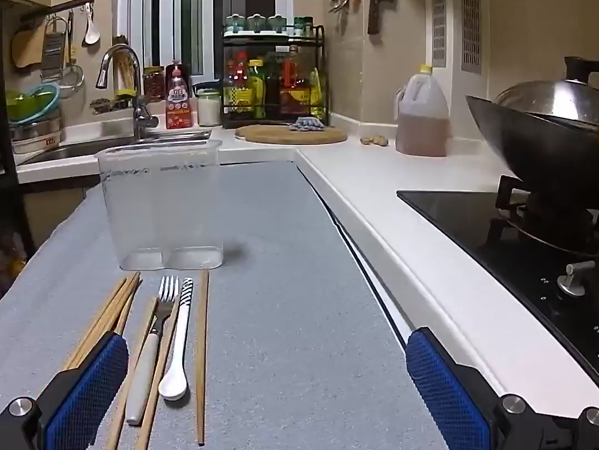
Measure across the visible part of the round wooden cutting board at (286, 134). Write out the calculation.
Actual size ~ 33.2 cm
Edges: (235, 133), (346, 136)
Size in pixels = sqrt((346 - 235)**2 + (136 - 133)**2) = 111 px
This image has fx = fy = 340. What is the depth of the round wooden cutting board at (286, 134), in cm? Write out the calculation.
Distance = focal length * actual size / size in pixels = 340 * 33.2 / 111 = 101.7 cm
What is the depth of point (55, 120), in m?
1.148
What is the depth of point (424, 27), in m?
0.821
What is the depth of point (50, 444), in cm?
5.5
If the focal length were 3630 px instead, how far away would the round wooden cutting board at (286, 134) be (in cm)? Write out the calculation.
Distance = focal length * actual size / size in pixels = 3630 * 33.2 / 111 = 1085.7 cm
